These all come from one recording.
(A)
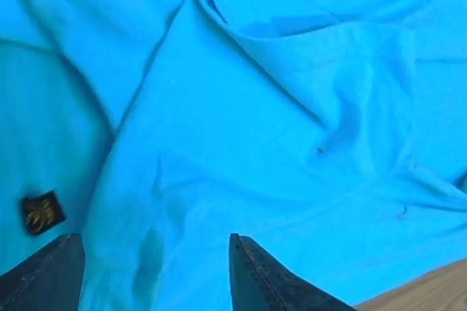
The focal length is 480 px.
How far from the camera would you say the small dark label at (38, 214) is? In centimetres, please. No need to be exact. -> 20 centimeters.
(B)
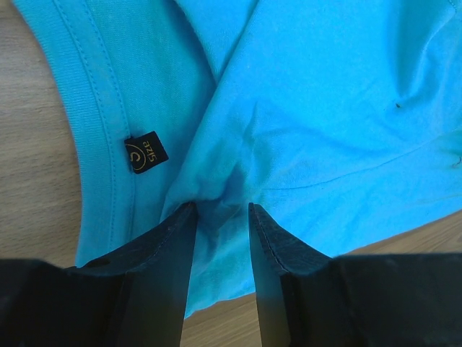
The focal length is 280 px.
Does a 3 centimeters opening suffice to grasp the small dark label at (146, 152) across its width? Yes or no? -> Yes.
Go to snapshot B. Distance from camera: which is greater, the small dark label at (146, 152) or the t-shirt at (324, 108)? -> The t-shirt.
